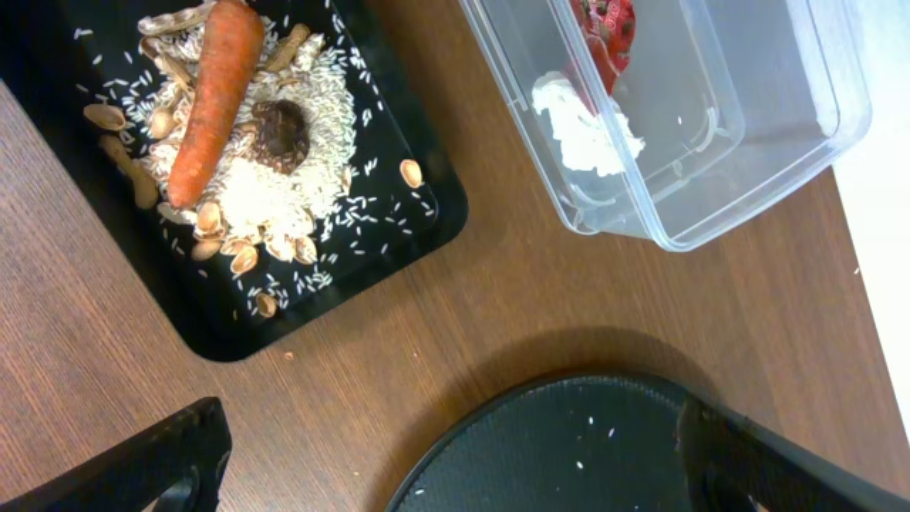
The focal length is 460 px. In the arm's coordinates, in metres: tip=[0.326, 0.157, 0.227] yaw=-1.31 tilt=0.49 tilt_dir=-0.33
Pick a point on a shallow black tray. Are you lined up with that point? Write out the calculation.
Shallow black tray: pixel (46, 61)
Spot straight below the gripper: (361, 290)
Error right in the image ≈ -0.175 m
Error up in the image ≈ 0.134 m
Image right, in the arm's axes = (cos(yaw), sin(yaw)) = (cos(-1.31), sin(-1.31)) = (0.258, -0.966)
Image up, in the arm's axes = (-sin(yaw), cos(yaw)) = (0.966, 0.258)
Move = error right × image right + error up × image up = -0.175 × (0.258, -0.966) + 0.134 × (0.966, 0.258) = (0.084, 0.204) m
Goal = tip + move = (0.326, 0.157) + (0.084, 0.204) = (0.410, 0.361) m
Distance to move = √(0.084² + 0.204²) = 0.221 m
Lined up (within 0.02 m)? 0.221 ≥ 0.02, so no
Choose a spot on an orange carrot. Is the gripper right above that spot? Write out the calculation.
Orange carrot: pixel (235, 30)
Spot straight below the gripper: (361, 290)
Error right in the image ≈ -0.072 m
Error up in the image ≈ 0.152 m
Image right, in the arm's axes = (cos(yaw), sin(yaw)) = (cos(-1.31), sin(-1.31)) = (0.258, -0.966)
Image up, in the arm's axes = (-sin(yaw), cos(yaw)) = (0.966, 0.258)
Move = error right × image right + error up × image up = -0.072 × (0.258, -0.966) + 0.152 × (0.966, 0.258) = (0.128, 0.109) m
Goal = tip + move = (0.326, 0.157) + (0.128, 0.109) = (0.454, 0.266) m
Distance to move = √(0.128² + 0.109²) = 0.168 m
Lined up (within 0.02 m)? 0.168 ≥ 0.02, so no
